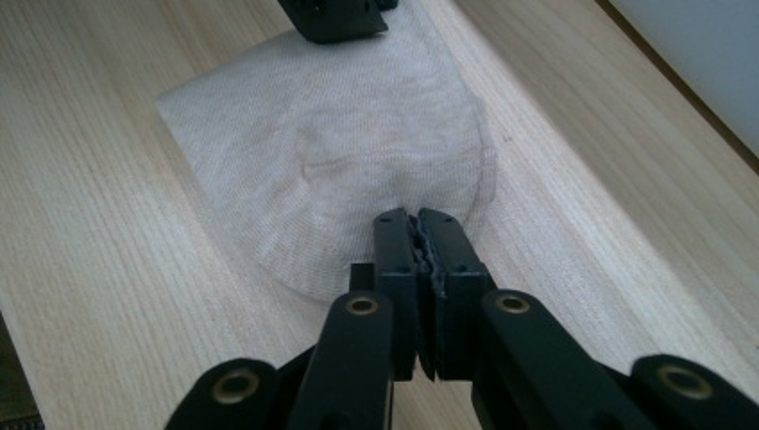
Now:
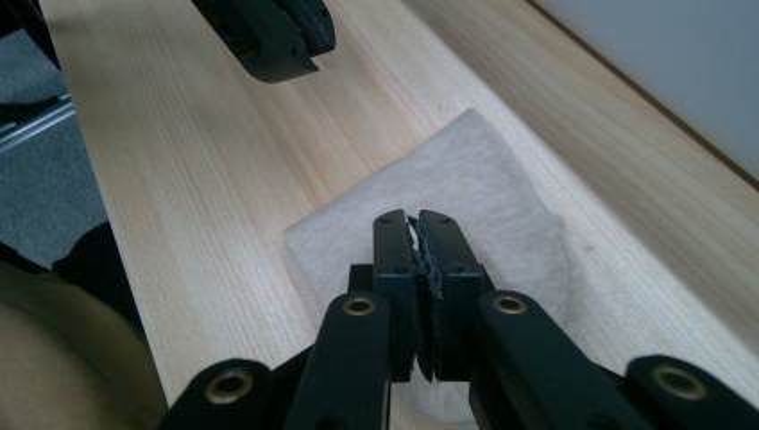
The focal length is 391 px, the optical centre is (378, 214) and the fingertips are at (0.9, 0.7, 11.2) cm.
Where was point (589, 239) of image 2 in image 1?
[509, 128]
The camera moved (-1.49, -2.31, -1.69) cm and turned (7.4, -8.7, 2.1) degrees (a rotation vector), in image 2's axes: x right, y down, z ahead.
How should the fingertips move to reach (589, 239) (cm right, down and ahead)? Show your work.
In image 1: (509, 128)
Lens distortion: small
With the camera's turn undone = (509, 128) rotated by (-7.4, 8.7, -2.1) degrees = (573, 170)
Parallax in y = 170 - 239 = -69 px
Pixels from centre = 170 - 214 = -44 px
Depth = (focal length * move down - pixels from centre * move ahead) / parallax = (391 * (-2.31) - (-44) * (-1.69)) / (-69) = (-903.21 - 74.36) / (-69) = -977.57 / (-69) = 14.2 cm
Right of the camera = (x - centre x) * depth / focal length = (589 - 378) * 14.2 / 391 = 7.7 cm
Down from the camera = (y - centre y) * depth / focal length = (239 - 214) * 14.2 / 391 = 0.9 cm
Offset = (right, down, depth) - fingertips = (7.7, 0.9, 14.2) - (0.9, 0.7, 11.2) = (6.8, 0.2, 3.0) cm
Would the fingertips close on that exact spot? no
